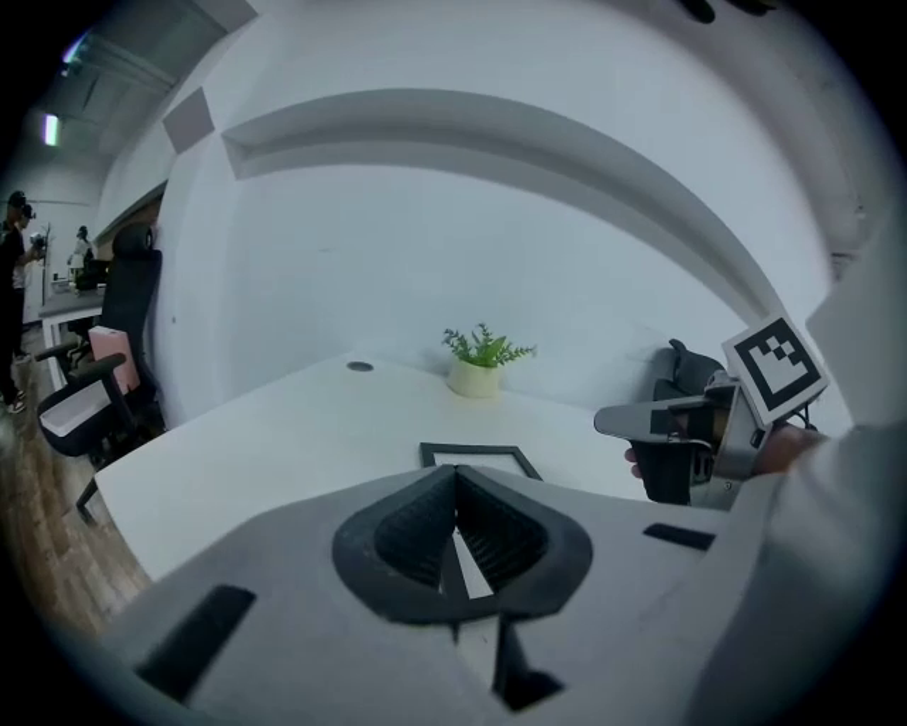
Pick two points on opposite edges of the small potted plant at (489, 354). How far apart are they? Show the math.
Actual size ≈ 16.5 cm
Endpoints: (487, 328), (494, 395)
Apparent size = √((494 - 487)² + (395 - 328)²) = 67 px
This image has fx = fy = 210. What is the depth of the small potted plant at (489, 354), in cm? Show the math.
Depth = focal length · actual size / apparent size = 210 · 16.5 / 67 = 51.7 cm
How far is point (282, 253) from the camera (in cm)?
55.2
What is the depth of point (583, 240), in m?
0.509
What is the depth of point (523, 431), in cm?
39.9
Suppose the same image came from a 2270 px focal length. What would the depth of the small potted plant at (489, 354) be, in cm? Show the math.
Depth = focal length · actual size / apparent size = 2270 · 16.5 / 67 = 559.0 cm
